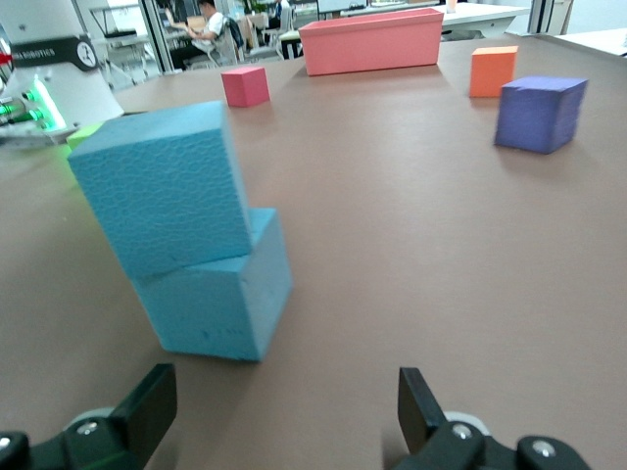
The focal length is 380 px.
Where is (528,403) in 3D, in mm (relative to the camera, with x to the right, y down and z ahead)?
(93, 73, 163)

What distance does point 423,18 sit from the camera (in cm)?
79.8

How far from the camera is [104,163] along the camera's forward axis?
0.144 m

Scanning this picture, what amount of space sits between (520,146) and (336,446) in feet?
1.188

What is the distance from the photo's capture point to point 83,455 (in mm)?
95

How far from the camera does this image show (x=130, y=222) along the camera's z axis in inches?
6.31

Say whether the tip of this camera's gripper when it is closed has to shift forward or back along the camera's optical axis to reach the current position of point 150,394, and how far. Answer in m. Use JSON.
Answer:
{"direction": "back", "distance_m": 0.037}

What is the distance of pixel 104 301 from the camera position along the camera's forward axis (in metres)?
0.259

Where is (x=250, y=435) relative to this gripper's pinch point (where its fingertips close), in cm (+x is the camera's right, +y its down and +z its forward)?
(-1.8, 2.8, 0.2)

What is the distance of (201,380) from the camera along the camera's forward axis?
0.194 m

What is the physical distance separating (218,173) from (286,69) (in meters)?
0.980

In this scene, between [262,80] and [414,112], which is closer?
[414,112]

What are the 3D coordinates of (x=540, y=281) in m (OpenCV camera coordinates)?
(0.135, 0.027, 0.227)

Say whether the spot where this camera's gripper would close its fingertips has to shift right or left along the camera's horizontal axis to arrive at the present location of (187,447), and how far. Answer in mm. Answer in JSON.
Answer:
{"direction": "left", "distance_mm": 45}

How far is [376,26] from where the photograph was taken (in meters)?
0.820

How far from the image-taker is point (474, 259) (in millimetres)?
252

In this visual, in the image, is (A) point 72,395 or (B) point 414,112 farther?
(B) point 414,112

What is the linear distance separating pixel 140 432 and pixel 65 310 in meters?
0.177

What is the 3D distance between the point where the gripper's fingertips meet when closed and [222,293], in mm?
49

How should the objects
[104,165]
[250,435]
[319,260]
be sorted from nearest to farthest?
[104,165], [250,435], [319,260]

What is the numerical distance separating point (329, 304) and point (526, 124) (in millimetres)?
294

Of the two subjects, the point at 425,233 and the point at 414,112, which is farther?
the point at 414,112

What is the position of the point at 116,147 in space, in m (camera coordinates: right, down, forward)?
(-0.075, -0.034, 0.141)

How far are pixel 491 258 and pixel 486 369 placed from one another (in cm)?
9.4

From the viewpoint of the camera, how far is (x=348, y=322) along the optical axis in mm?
217

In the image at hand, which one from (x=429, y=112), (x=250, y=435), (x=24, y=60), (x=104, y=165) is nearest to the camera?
(x=104, y=165)

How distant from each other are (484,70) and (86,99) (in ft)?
2.190
